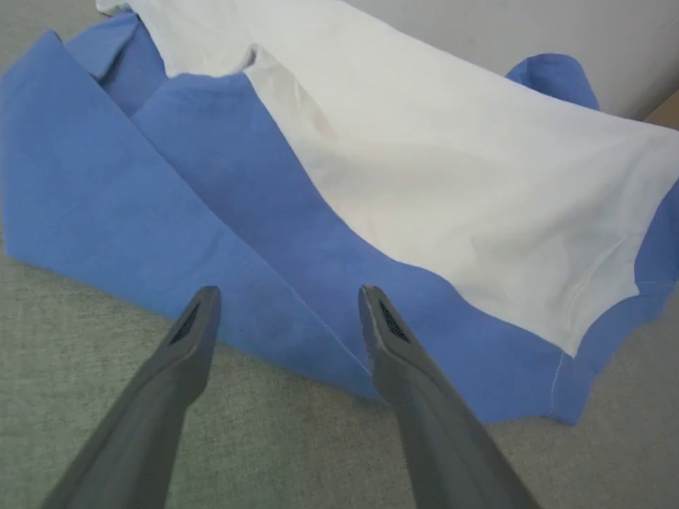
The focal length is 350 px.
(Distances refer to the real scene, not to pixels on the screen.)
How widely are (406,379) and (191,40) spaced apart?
21.3 cm

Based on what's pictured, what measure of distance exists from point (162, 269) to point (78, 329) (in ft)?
0.107

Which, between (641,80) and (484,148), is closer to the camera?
(484,148)

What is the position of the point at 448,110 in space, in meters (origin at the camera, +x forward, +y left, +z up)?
(0.237, -0.071, 0.095)

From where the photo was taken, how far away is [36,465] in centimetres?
8.8

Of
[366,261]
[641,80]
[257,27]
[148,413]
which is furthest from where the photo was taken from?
[641,80]

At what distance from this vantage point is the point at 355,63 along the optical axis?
0.791 feet

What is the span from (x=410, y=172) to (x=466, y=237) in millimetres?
46

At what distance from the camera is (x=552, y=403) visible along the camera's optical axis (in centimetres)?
16.7

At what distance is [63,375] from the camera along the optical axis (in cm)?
9.9

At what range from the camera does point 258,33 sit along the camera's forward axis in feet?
0.727

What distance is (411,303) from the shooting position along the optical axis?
0.498ft

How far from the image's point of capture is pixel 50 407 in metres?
0.095

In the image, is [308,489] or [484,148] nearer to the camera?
[308,489]

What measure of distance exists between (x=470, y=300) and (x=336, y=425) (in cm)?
8.8

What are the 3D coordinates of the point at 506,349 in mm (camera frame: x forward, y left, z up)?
(166, -75, -43)

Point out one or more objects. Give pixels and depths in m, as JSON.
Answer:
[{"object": "garment", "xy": [419, 184], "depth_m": 0.199}]

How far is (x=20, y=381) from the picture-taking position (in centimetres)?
9.4
